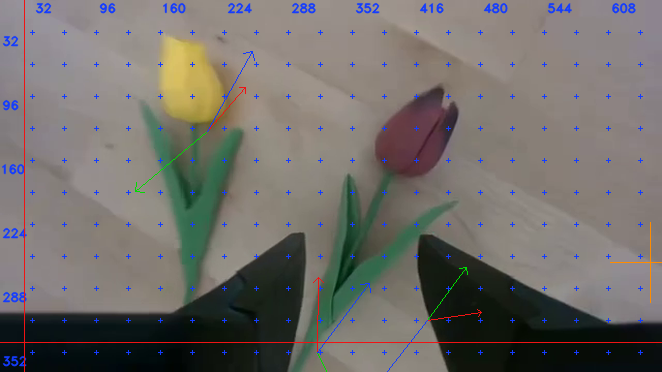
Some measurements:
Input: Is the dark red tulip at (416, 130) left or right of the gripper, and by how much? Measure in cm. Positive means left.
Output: -2.9
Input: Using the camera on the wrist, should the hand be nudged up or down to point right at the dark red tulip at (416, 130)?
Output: up
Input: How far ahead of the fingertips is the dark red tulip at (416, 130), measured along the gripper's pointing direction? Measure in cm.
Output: 6.4
